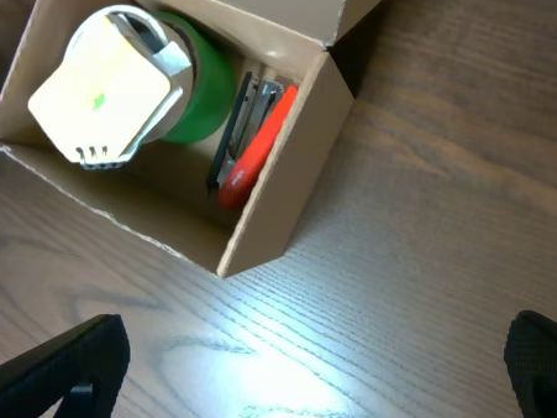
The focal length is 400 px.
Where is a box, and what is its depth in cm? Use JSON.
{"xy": [277, 17], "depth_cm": 20.8}
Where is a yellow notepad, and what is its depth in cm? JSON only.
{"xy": [93, 103], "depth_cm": 22.2}
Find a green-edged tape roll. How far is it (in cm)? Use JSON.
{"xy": [209, 106], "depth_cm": 28.8}
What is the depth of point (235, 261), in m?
0.215
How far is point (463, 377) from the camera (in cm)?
27.6
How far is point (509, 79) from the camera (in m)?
0.274
